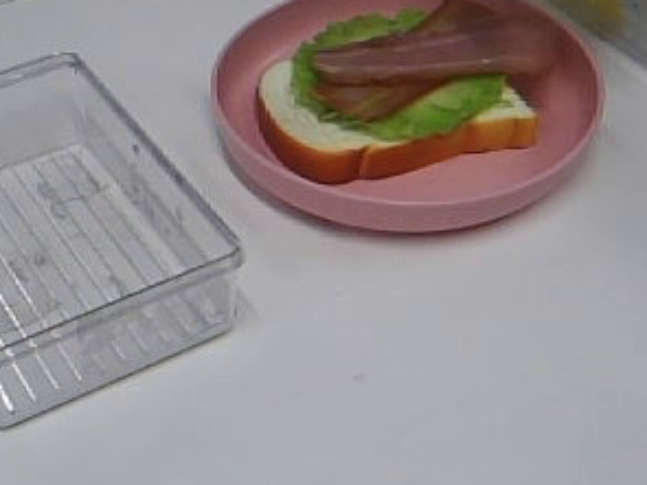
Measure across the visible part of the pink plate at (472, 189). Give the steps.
True size ≈ 20.5 cm
Edge pixels: (216, 105), (602, 105)
Apparent size = 602 - 216 = 386 px
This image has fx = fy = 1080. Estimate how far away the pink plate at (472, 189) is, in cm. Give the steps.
Depth = focal length · true size / apparent size = 1080 · 20.5 / 386 = 57.4 cm
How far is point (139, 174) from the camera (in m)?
0.55
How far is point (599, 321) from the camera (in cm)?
50.4
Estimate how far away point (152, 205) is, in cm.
54.7
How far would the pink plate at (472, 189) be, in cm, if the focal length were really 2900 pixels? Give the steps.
Depth = focal length · true size / apparent size = 2900 · 20.5 / 386 = 154.0 cm
